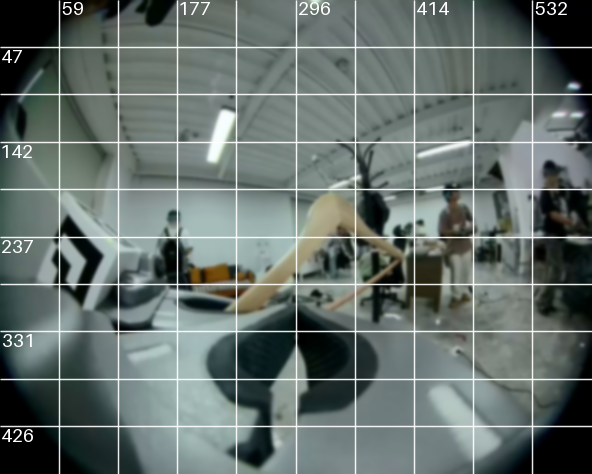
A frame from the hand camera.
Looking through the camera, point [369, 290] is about 2.54 m away.
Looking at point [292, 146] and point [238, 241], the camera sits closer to point [292, 146].
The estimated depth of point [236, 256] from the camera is 3.22 m.
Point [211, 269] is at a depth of 2.66 m.
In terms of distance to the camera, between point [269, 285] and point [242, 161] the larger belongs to point [242, 161].
